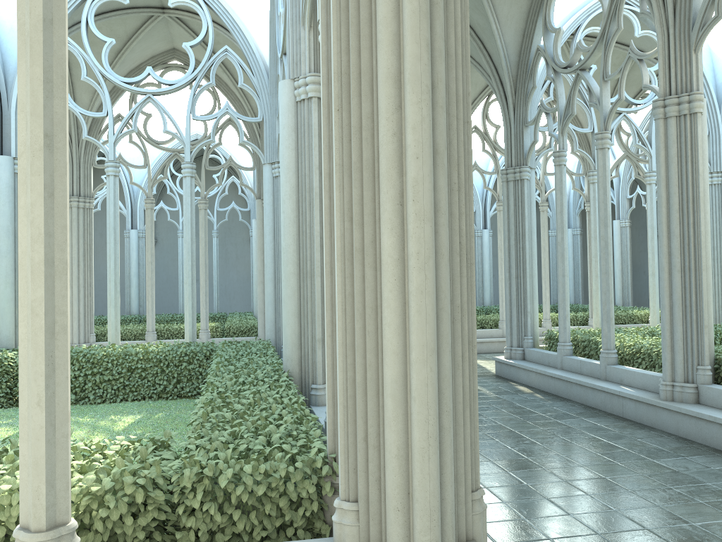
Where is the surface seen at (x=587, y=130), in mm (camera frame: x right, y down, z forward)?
(4547, -2807, 12542)

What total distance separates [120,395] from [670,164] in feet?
28.1

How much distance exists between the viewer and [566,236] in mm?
10644

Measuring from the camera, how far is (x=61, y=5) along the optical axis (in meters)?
2.80

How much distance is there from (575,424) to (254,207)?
17.5 metres

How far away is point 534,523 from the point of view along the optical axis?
4743 millimetres

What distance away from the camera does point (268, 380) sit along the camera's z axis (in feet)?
20.1

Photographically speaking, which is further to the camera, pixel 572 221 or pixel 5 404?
pixel 572 221

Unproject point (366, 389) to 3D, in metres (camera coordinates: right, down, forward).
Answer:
(0.02, 0.56, 2.94)

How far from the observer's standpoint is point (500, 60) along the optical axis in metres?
11.8

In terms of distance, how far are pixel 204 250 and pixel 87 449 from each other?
12033mm

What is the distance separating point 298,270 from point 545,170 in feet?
41.2

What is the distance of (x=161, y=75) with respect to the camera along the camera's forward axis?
15556mm

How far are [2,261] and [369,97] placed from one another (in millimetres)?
9352

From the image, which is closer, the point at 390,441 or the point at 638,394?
the point at 390,441

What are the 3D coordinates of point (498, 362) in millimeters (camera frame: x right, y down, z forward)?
(2731, 1809, 12386)

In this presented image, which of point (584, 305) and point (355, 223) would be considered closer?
point (355, 223)

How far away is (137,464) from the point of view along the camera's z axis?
129 inches

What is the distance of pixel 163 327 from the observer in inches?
621

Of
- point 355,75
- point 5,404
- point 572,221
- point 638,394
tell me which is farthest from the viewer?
point 572,221

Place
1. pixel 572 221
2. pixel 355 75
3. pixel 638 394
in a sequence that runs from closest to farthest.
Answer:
pixel 355 75 → pixel 638 394 → pixel 572 221

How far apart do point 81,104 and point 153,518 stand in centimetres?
1369

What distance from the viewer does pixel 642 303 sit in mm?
28460
